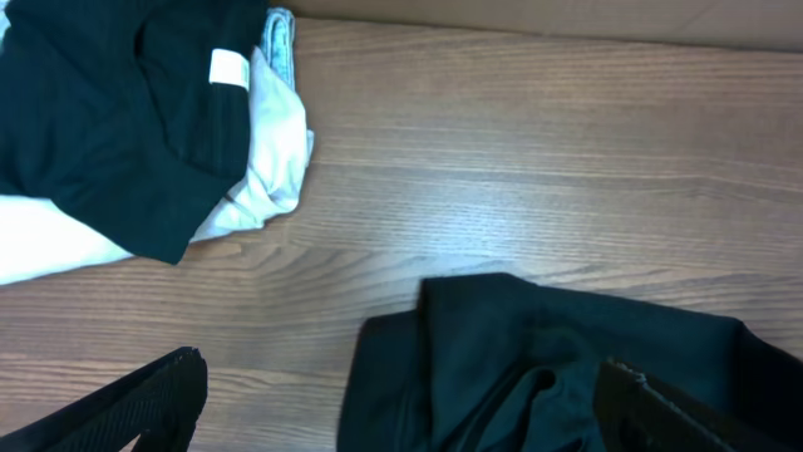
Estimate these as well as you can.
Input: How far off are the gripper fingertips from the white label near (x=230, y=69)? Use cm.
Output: approx. 31.5cm
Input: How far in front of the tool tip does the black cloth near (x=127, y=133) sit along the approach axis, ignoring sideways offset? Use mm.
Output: approx. 246mm
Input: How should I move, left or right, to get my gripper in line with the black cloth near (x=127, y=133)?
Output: left
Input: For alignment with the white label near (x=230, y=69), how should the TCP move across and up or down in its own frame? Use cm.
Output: left by 14.0cm and up by 4.2cm
